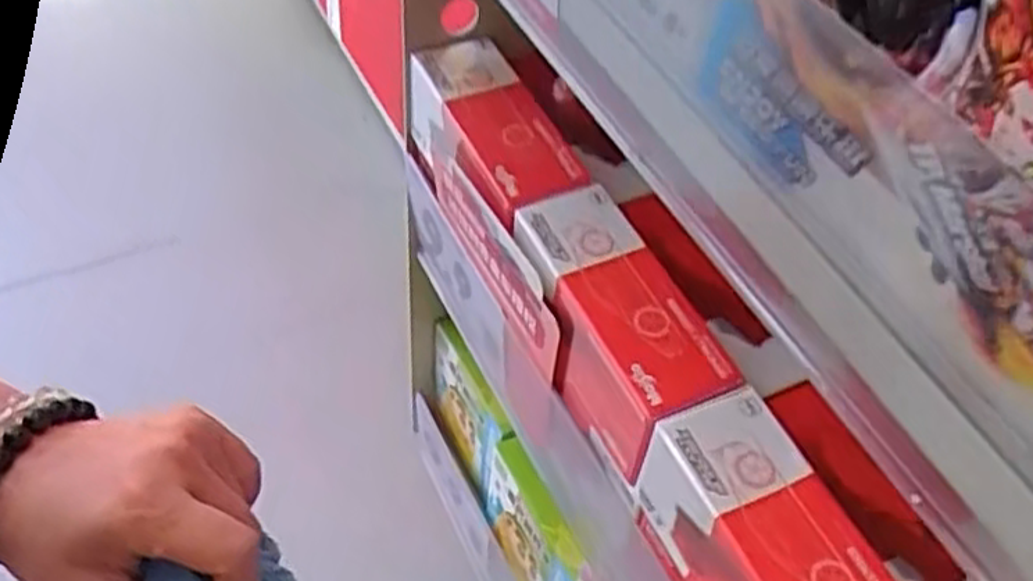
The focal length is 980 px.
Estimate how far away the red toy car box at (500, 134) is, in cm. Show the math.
Edges: (422, 51), (533, 202)
Actual size ≈ 6.8 cm
Size in the image = √((533 - 422)² + (202 - 51)²) = 187 px
Distance from the camera = focal length × actual size / size in the image = 980 × 6.8 / 187 = 35.6 cm
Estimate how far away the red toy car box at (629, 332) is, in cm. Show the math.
Edges: (520, 207), (675, 413)
Actual size ≈ 8.1 cm
Size in the image = √((675 - 520)² + (413 - 207)²) = 258 px
Distance from the camera = focal length × actual size / size in the image = 980 × 8.1 / 258 = 30.8 cm
